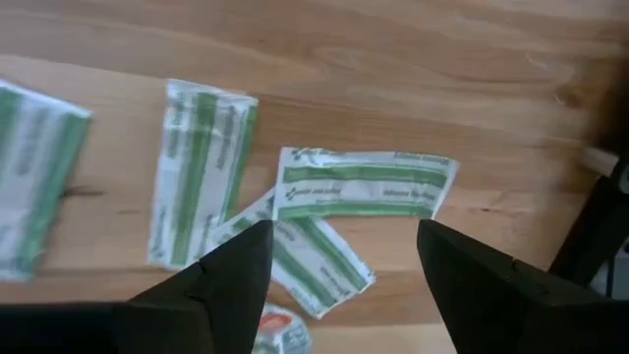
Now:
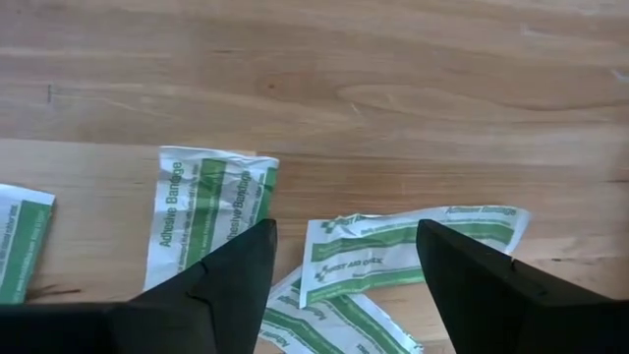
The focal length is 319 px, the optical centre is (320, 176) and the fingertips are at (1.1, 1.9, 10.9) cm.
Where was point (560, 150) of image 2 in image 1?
[486, 116]
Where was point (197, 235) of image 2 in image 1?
[195, 152]
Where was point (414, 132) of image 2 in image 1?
[369, 88]
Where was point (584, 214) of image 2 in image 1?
[507, 172]
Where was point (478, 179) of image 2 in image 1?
[418, 132]
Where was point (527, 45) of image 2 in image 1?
[458, 28]
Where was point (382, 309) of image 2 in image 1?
[341, 236]
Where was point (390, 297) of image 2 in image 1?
[347, 226]
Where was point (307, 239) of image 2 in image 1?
[280, 162]
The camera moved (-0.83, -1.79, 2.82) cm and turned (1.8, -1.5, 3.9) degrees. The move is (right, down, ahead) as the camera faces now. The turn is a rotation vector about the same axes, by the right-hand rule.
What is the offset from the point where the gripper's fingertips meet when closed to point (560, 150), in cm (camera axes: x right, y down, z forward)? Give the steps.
Match in image 1: (486, 116)
Lens distortion: small
Without the rotation = (486, 116) rotated by (-1.8, 1.5, -3.9) degrees = (492, 114)
Shift in x = 492 - 560 = -68 px
Pixels from centre = 492 - 320 = 172 px
Depth = (focal length * move right - pixels from centre * move ahead) / shift = (319 * (-0.83) - 172 * 2.82) / (-68) = (-264.77 - 485.04) / (-68) = -749.81 / (-68) = 11.0 cm
Right of the camera = (x - centre x) * depth / focal length = (560 - 320) * 11.0 / 319 = 8.3 cm
Down from the camera = (y - centre y) * depth / focal length = (150 - 176) * 11.0 / 319 = -0.9 cm
Offset = (right, down, depth) - fingertips = (8.3, -0.9, 11.0) - (1.1, 1.9, 10.9) = (7.2, -2.8, 0.1) cm
Between the fingers? no
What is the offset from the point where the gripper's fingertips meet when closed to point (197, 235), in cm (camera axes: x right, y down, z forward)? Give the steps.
Match in image 1: (195, 152)
Lens distortion: small
Without the rotation = (195, 152) rotated by (-1.8, 1.5, -3.9) degrees = (204, 170)
Shift in y = 170 - 235 = -65 px
Pixels from centre = 170 - 176 = -6 px
Depth = (focal length * move down - pixels from centre * move ahead) / shift = (319 * (-1.79) - (-6) * 2.82) / (-65) = (-571.01 - (-16.92)) / (-65) = -554.09 / (-65) = 8.5 cm
Right of the camera = (x - centre x) * depth / focal length = (197 - 320) * 8.5 / 319 = -3.3 cm
Down from the camera = (y - centre y) * depth / focal length = (235 - 176) * 8.5 / 319 = 1.6 cm
Offset = (right, down, depth) - fingertips = (-3.3, 1.6, 8.5) - (1.1, 1.9, 10.9) = (-4.4, -0.3, -2.4) cm
Between the fingers? maybe
